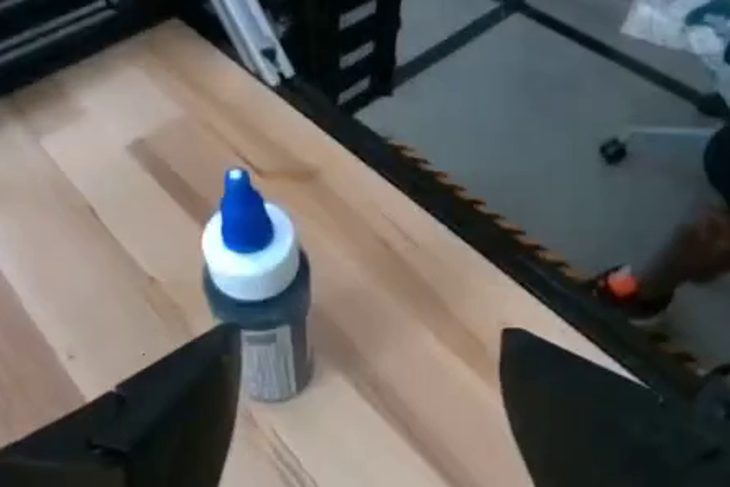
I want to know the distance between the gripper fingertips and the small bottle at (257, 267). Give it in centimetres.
5.5 cm.

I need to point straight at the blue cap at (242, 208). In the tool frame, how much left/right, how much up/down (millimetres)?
Left by 34 mm; up by 20 mm.

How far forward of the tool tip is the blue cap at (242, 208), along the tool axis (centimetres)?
4.1 cm.

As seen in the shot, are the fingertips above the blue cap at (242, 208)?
No.

